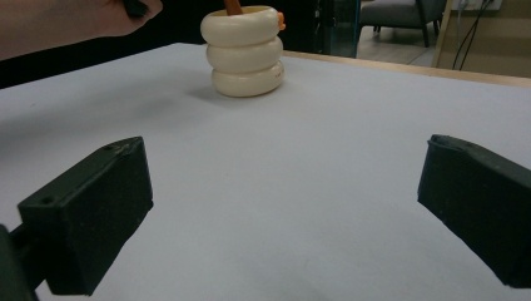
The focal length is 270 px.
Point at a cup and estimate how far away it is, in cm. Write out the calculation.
Position in the image: (247, 53)
Edges: (206, 48), (283, 50)
Size in the image = sqrt((283 - 206)^2 + (50 - 48)^2) = 77 px
True size: about 9.8 cm
Distance = focal length * true size / size in the image = 270 * 9.8 / 77 = 34.4 cm
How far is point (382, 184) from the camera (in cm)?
20.0
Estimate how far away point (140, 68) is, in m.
0.549
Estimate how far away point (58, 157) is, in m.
0.281
